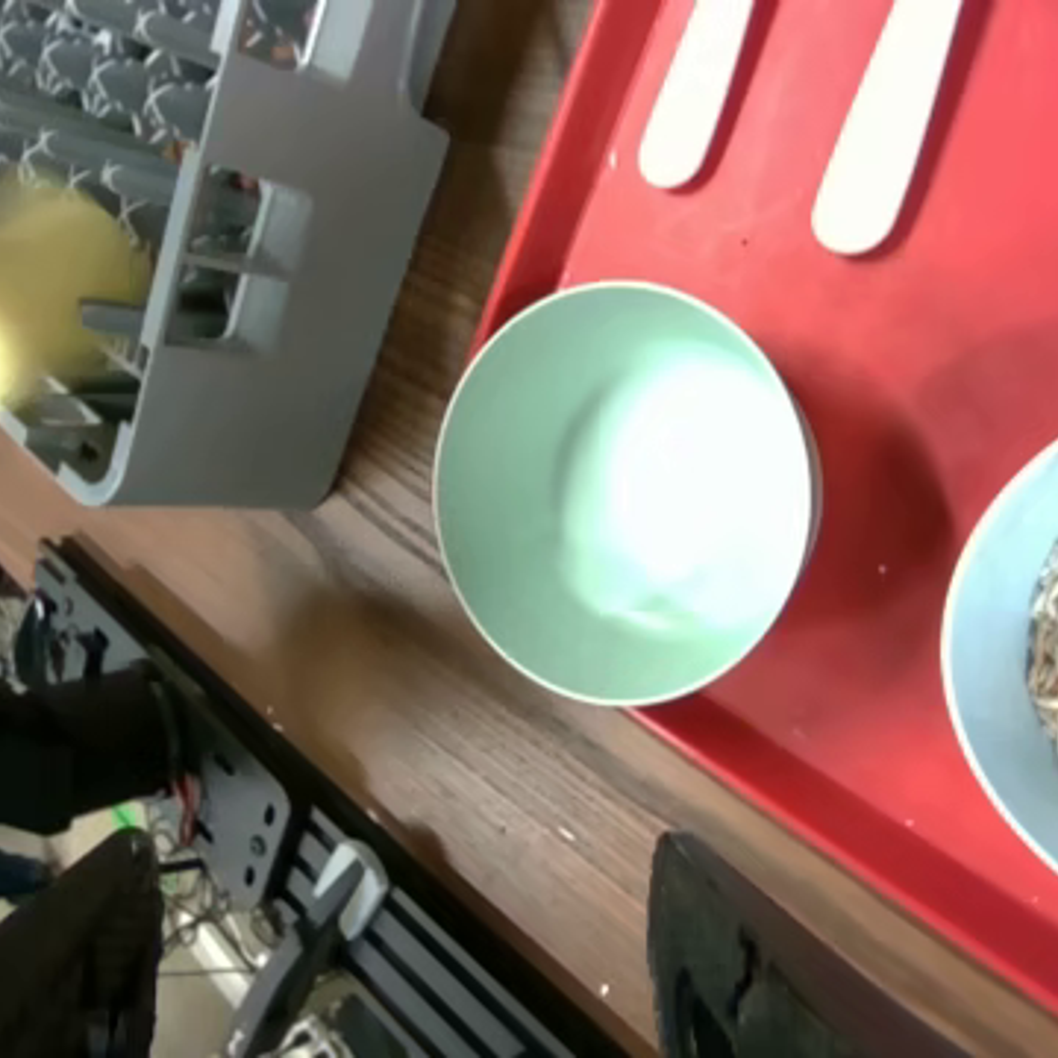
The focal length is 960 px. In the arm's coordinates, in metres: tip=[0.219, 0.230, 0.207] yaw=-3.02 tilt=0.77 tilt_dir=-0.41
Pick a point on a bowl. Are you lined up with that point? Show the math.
Bowl: at (624, 486)
Spot straight below the gripper: (913, 618)
Offset right in the image ≈ -0.087 m
Offset up in the image ≈ 0.035 m
Image right, in the arm's axes = (cos(yaw), sin(yaw)) = (cos(-3.02), sin(-3.02)) = (-0.993, -0.121)
Image up, in the arm's axes = (-sin(yaw), cos(yaw)) = (0.121, -0.993)
Move = offset right × image right + offset up × image up = -0.087 × (-0.993, -0.121) + 0.035 × (0.121, -0.993) = (0.091, -0.024) m
Goal = tip + move = (0.219, 0.230) + (0.091, -0.024) = (0.310, 0.206) m
Distance to move = √(0.091² + (-0.024)²) = 0.094 m
Lined up (within 0.02 m)? 0.094 ≥ 0.02, so no
